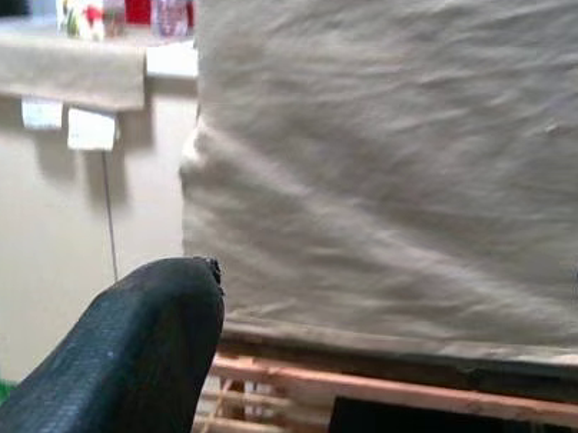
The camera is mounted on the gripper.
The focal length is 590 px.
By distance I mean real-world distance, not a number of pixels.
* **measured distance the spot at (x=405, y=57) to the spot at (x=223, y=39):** 118 mm.
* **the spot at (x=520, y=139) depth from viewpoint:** 350 mm.
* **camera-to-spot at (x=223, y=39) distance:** 382 mm.
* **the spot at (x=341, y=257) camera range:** 415 mm.
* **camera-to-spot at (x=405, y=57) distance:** 349 mm.
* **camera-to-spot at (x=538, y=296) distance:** 390 mm.
